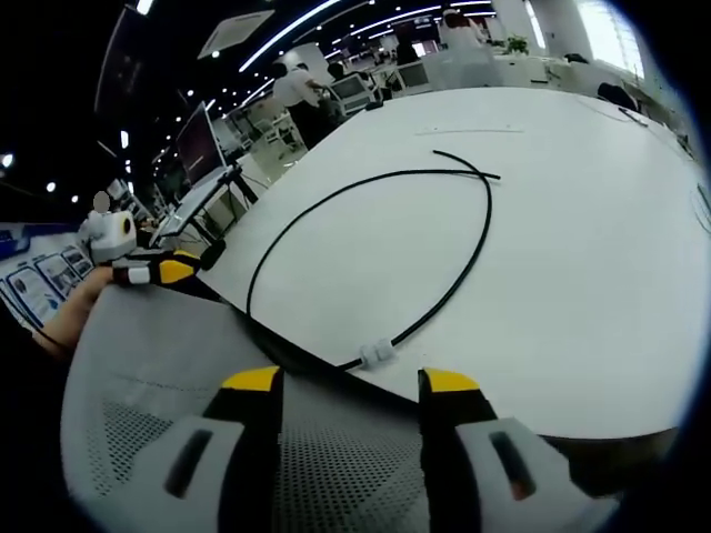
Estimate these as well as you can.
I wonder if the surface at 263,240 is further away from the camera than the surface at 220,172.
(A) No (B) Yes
A
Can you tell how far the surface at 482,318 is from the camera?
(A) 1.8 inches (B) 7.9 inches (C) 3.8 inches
B
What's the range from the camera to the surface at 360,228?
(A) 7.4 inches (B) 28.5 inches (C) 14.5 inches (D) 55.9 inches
C
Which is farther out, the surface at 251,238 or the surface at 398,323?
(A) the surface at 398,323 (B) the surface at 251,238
B
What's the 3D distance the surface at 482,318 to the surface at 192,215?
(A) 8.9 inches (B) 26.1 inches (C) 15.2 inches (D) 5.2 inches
B
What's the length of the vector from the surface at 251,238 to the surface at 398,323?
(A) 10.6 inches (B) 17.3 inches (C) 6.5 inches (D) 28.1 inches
B
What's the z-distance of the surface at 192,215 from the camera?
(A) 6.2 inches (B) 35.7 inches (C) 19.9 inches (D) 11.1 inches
C
